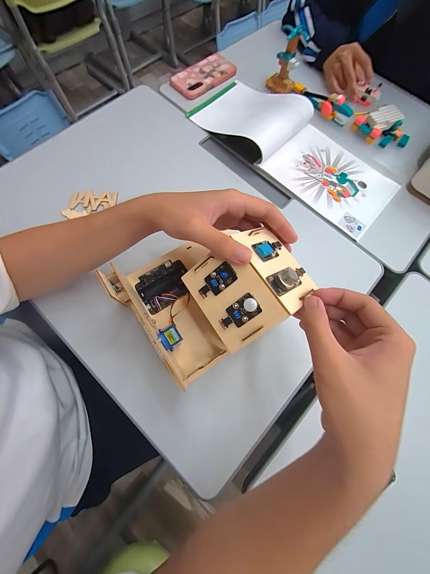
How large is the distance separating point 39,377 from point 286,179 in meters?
0.573

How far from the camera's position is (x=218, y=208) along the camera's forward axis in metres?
0.224

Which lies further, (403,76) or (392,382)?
(403,76)

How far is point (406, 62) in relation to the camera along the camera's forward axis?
56.3 centimetres

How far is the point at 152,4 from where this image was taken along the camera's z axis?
1349 millimetres

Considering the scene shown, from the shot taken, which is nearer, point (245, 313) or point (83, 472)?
point (245, 313)

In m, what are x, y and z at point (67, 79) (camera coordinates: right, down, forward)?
(-0.991, -1.395, 1.439)

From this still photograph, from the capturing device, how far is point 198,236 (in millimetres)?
212

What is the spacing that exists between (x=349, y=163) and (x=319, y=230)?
0.181 m

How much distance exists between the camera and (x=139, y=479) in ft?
2.615

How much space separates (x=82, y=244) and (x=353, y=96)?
0.698 metres

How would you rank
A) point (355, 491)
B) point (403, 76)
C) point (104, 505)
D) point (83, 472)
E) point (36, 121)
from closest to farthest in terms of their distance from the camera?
1. point (355, 491)
2. point (83, 472)
3. point (403, 76)
4. point (104, 505)
5. point (36, 121)

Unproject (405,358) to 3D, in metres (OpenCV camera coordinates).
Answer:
(0.150, 0.056, 0.169)

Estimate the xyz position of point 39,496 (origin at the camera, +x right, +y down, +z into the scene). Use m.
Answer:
(-0.202, 0.241, 0.246)

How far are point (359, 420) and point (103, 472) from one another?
55.6cm

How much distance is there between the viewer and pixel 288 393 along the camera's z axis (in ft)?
1.105

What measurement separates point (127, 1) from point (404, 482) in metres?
2.153

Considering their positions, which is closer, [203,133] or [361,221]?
[361,221]

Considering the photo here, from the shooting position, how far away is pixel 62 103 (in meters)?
1.081

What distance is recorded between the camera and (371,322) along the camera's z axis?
0.193 meters

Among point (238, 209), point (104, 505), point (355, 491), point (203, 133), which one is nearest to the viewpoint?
point (355, 491)

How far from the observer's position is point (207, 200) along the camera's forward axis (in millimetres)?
229

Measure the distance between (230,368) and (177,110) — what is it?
1.895ft
